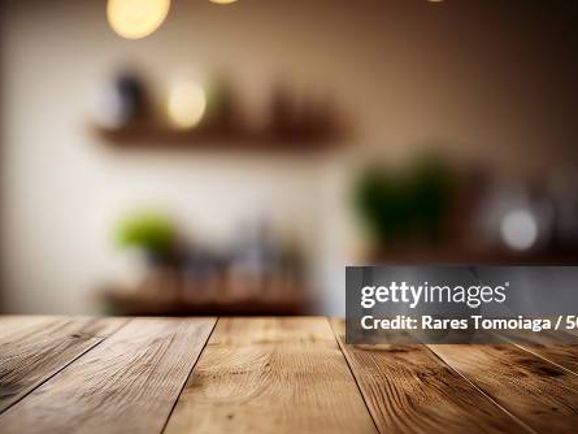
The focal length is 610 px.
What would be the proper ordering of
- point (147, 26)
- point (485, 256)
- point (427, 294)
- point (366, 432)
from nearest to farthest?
point (366, 432) < point (427, 294) < point (147, 26) < point (485, 256)

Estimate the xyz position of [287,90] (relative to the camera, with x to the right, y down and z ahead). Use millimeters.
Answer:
(-7, -644, 3121)

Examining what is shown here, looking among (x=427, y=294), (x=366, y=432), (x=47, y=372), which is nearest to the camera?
(x=366, y=432)

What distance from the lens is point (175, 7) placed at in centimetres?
309

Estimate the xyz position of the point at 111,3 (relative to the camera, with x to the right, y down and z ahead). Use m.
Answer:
(-0.62, -0.74, 2.12)

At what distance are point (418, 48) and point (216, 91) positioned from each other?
1.07 m

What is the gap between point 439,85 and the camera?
3.16m

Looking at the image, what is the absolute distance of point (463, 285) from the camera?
3.36 ft

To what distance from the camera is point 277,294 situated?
9.36 ft

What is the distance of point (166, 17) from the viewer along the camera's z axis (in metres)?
3.08

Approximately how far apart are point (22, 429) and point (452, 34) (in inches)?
118

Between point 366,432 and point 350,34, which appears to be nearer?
point 366,432

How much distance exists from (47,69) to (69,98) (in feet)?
0.59

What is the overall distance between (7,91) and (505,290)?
111 inches

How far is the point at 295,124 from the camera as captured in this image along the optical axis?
9.89 ft

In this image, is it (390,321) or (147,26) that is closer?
(390,321)

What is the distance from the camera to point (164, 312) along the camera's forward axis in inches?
111

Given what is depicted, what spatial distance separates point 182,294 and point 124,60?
124 centimetres

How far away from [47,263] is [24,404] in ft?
8.36

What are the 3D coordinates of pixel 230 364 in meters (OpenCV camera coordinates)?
(-0.09, 0.22, 0.93)

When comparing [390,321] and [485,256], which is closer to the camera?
[390,321]

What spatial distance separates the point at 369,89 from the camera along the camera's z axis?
3.14 meters

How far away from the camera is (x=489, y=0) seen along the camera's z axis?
10.4 feet
